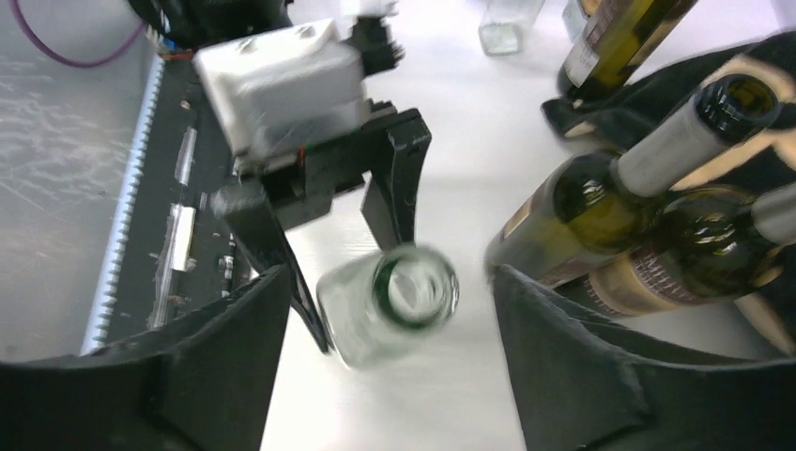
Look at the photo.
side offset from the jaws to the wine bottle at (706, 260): Right 19.3 centimetres
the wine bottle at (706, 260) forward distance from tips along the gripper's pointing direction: 5.9 centimetres
